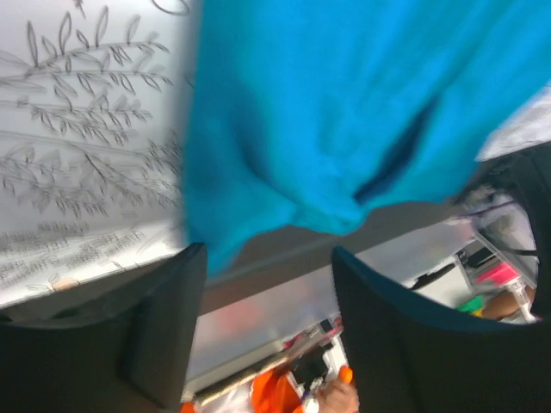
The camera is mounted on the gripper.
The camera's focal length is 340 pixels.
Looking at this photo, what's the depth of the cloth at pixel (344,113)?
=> 14.6 centimetres
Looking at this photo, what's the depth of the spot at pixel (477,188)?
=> 38.0 centimetres
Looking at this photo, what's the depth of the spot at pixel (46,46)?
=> 7.5 centimetres
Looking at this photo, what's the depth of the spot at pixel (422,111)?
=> 17.2 centimetres
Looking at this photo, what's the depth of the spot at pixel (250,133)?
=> 12.2 centimetres
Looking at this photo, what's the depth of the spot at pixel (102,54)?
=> 8.2 centimetres
